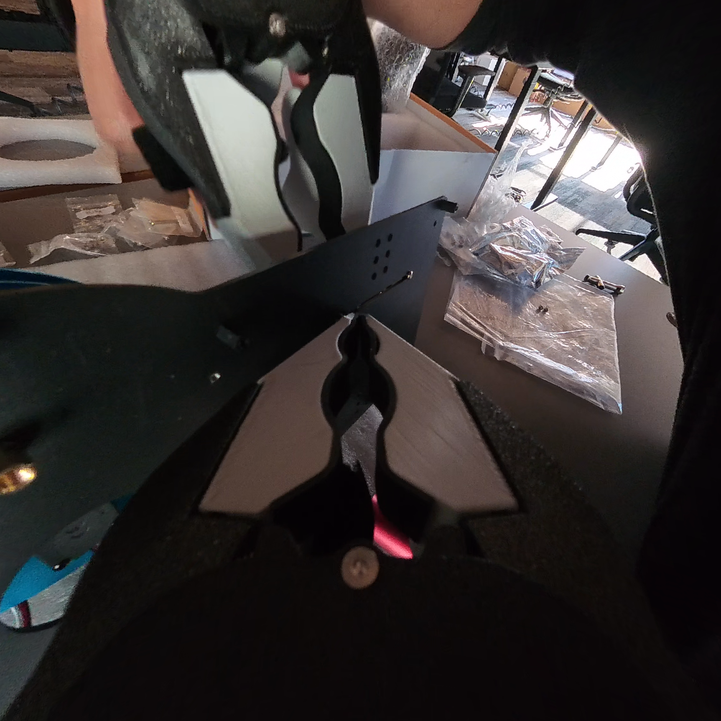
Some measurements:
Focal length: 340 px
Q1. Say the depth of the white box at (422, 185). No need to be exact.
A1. The depth is 37cm.

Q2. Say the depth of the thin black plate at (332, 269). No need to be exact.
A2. The depth is 13cm.

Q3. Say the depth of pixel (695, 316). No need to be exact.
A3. The depth is 17cm.

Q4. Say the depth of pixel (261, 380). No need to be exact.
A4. The depth is 10cm.

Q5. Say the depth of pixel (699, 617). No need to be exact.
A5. The depth is 16cm.

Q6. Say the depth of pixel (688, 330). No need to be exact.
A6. The depth is 18cm.

